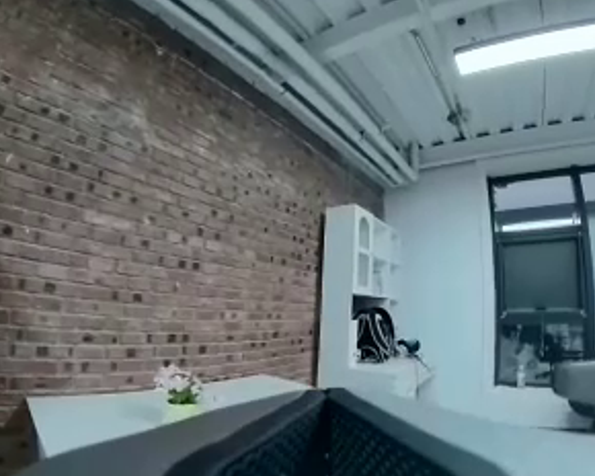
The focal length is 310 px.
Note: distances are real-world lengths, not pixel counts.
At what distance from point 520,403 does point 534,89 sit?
8.679ft

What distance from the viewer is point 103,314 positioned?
1108 millimetres

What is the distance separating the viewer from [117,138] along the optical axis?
1.195 m

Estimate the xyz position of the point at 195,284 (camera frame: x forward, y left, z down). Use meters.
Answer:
(1.461, 0.492, 0.225)

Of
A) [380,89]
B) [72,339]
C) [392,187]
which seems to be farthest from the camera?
[392,187]

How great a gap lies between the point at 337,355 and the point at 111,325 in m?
1.388

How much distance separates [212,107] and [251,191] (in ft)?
1.736

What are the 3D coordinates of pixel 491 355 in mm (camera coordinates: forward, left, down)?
(2383, -1713, 1068)

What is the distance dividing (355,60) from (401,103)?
647mm

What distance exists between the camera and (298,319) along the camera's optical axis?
2043 millimetres

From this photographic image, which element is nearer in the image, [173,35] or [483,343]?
[173,35]

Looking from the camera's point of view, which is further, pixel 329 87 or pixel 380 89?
pixel 380 89

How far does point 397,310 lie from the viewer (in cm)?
293.5

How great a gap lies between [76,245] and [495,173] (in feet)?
11.347

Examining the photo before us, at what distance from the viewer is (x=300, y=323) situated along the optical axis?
2060 millimetres

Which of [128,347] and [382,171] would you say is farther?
[382,171]

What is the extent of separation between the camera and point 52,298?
0.960m

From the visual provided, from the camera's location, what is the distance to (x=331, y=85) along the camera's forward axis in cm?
178.7

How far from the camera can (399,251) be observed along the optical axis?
2795mm

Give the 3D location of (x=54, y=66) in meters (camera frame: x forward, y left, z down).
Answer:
(0.965, 0.980, -0.674)

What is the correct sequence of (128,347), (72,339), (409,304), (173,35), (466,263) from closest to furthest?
1. (72,339)
2. (128,347)
3. (173,35)
4. (466,263)
5. (409,304)

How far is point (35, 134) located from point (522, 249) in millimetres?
3594

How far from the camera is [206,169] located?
61.36 inches
